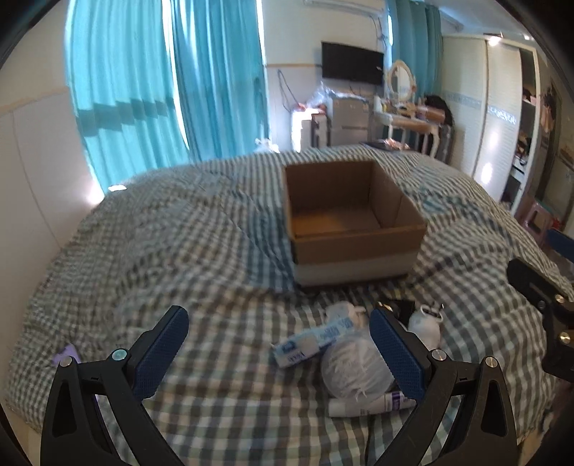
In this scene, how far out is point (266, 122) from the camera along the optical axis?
209.3cm

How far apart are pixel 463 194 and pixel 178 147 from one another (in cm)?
222.2

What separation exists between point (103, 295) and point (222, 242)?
27.0 cm

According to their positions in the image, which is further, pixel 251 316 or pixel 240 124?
pixel 240 124

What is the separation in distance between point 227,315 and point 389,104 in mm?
2544

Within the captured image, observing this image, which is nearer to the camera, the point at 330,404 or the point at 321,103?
the point at 330,404

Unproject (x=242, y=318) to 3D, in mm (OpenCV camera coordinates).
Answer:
(-39, 80, 230)

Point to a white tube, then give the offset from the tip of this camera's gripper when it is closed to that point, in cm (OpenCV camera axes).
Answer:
(369, 407), offset (8.2, 11.1, 1.6)

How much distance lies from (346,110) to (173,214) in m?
1.964

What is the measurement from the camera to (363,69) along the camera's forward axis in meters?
1.648

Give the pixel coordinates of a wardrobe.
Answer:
[502,107]

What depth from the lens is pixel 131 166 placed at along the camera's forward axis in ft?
3.450

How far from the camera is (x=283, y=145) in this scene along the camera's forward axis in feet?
7.403

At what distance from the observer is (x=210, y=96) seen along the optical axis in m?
1.836

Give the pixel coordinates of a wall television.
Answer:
(352, 62)

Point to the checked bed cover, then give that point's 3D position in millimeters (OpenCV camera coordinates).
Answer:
[215,251], at (-100, 9, 338)

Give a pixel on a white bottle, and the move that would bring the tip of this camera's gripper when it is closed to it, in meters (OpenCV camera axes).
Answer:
[424, 324], offset (0.158, 0.051, 0.058)

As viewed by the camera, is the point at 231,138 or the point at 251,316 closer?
the point at 251,316

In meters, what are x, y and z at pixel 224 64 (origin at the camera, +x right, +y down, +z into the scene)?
(-0.560, -1.850, 1.642)

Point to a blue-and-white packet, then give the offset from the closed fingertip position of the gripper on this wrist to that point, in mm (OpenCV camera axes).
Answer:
(305, 346), offset (23, 50, 42)

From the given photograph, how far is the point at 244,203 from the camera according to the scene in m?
0.497

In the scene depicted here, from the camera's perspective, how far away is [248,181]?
1.892 feet

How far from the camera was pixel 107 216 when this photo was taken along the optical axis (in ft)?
1.569
